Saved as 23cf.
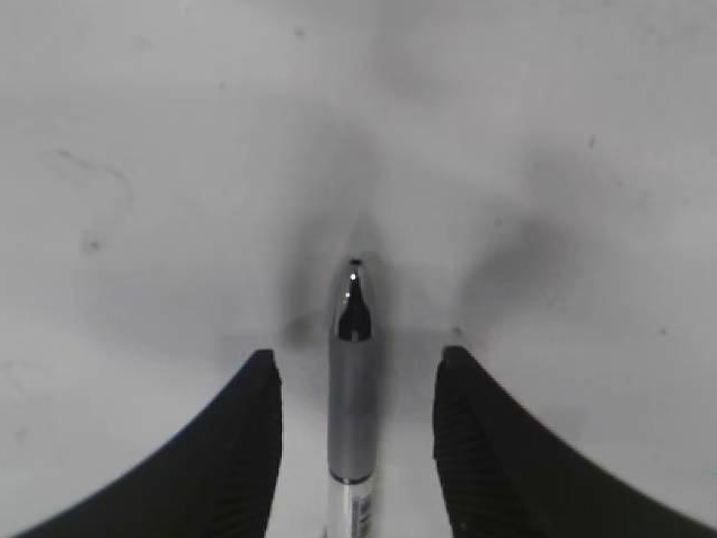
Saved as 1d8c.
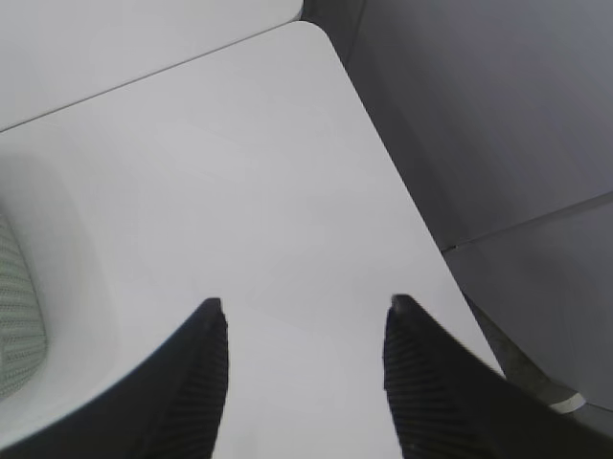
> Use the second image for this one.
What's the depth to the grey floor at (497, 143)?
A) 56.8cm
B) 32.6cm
A
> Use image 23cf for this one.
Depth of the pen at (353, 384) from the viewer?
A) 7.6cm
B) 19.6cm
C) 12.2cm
C
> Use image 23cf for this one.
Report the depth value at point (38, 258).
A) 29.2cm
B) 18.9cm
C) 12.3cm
C
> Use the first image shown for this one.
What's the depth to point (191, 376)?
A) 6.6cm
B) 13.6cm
B
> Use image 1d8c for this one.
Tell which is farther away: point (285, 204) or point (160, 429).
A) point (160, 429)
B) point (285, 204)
B
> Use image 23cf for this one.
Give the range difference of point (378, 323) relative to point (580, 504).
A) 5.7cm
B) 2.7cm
A
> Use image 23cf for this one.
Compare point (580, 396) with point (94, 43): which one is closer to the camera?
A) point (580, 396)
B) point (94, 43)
B
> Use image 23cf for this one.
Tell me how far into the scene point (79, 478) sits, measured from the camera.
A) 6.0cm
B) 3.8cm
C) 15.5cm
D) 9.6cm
C
